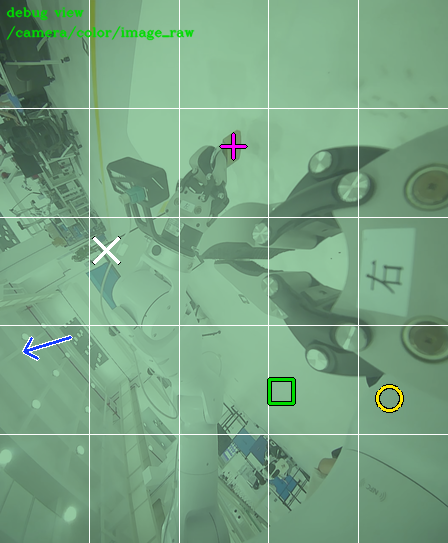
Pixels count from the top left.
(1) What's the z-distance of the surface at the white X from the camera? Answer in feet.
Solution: 6.8ft.
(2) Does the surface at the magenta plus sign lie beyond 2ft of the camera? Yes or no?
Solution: No.
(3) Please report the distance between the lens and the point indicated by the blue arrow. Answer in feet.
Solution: 14.6ft.
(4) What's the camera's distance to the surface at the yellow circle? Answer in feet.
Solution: 1.0ft.
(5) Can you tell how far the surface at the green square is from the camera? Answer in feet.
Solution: 10.0ft.
